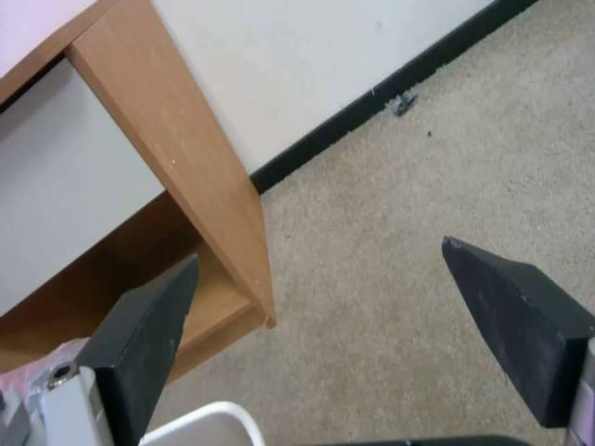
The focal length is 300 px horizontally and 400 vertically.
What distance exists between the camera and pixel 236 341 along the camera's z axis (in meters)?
0.59

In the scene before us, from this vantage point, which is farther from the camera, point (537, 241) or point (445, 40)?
point (445, 40)

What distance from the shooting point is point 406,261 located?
20.57 inches

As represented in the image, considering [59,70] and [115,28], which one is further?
[115,28]

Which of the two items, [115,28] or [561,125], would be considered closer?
[115,28]

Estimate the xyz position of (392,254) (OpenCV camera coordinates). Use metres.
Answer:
(0.166, 0.042, 0.543)

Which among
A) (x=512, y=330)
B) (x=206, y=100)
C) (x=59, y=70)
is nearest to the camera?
(x=512, y=330)

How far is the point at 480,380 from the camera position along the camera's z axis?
38.4cm

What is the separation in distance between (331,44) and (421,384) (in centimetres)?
54.5

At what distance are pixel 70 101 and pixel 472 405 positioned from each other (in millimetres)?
544

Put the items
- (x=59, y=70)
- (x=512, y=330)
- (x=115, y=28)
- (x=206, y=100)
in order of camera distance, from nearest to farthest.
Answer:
(x=512, y=330), (x=59, y=70), (x=115, y=28), (x=206, y=100)

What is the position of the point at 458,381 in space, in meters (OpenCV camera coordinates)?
(0.210, 0.157, 0.395)

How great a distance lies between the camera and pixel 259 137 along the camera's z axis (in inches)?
29.37

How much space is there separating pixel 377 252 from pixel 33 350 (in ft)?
2.04

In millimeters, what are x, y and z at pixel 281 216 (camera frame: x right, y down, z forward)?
(-45, -13, 739)

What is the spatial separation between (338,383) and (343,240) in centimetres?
21.6

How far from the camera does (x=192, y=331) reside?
0.56m

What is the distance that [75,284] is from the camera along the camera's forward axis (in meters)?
0.65

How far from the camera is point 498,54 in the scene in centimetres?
68.4

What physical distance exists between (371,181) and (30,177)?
0.57m

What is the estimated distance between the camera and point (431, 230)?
1.742 ft

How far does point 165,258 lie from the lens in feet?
2.43

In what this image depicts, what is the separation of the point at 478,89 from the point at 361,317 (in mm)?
466
